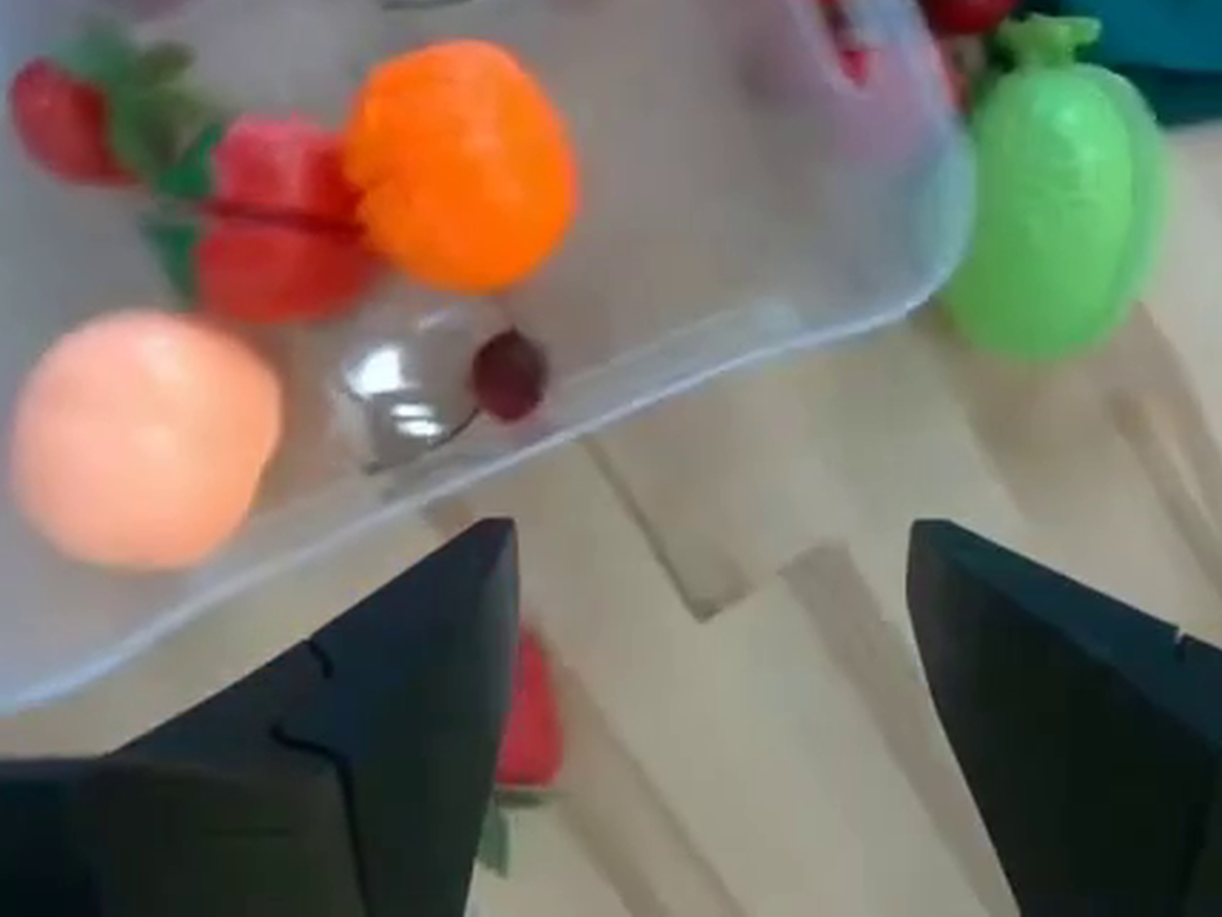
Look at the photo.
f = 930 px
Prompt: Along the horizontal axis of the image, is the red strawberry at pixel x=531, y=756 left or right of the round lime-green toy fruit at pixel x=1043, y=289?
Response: left

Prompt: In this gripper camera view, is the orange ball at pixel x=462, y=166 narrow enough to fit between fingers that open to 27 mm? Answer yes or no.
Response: no

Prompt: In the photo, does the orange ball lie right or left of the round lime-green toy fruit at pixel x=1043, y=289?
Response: left

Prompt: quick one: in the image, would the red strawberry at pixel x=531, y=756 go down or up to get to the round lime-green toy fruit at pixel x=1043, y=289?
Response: up

